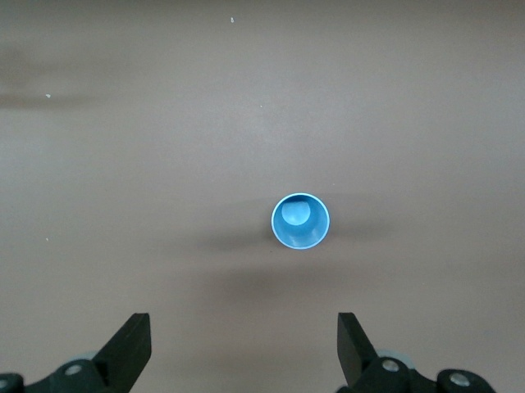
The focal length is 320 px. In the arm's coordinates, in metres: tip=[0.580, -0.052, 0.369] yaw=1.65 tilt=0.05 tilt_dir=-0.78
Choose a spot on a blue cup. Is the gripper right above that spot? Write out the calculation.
Blue cup: at (299, 217)
Going straight down, the gripper lands at: (267, 210)
Offset right in the image ≈ 0.054 m
Offset up in the image ≈ -0.011 m
Image right, in the arm's axes = (cos(yaw), sin(yaw)) = (cos(1.65), sin(1.65)) = (-0.079, 0.997)
Image up, in the arm's axes = (-sin(yaw), cos(yaw)) = (-0.997, -0.079)
Move = offset right × image right + offset up × image up = 0.054 × (-0.079, 0.997) + (-0.011) × (-0.997, -0.079) = (0.007, 0.055) m
Goal = tip + move = (0.580, -0.052) + (0.007, 0.055) = (0.587, 0.003) m
Distance to move = √(0.007² + 0.055²) = 0.055 m
Lined up (within 0.02 m)? 0.055 ≥ 0.02, so no
